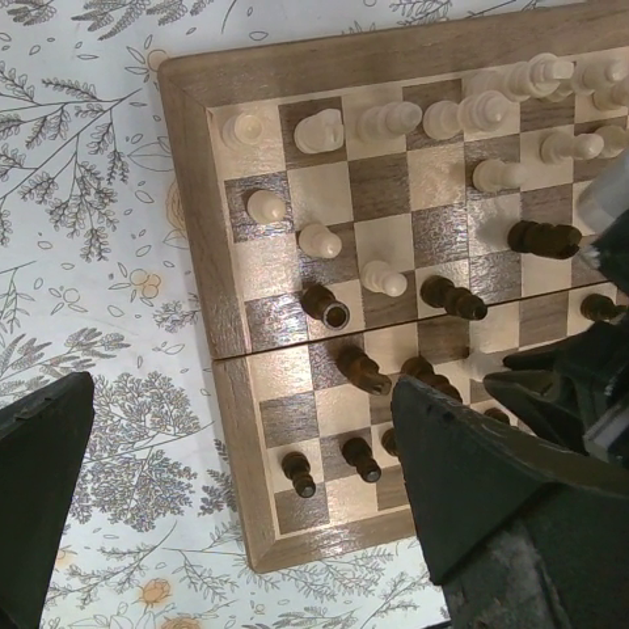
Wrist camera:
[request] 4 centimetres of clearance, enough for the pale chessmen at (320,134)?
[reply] yes
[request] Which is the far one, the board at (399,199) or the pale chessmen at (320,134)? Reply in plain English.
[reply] Looks like the board.
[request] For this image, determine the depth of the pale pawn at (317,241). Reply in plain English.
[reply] Maybe 23.9 centimetres.
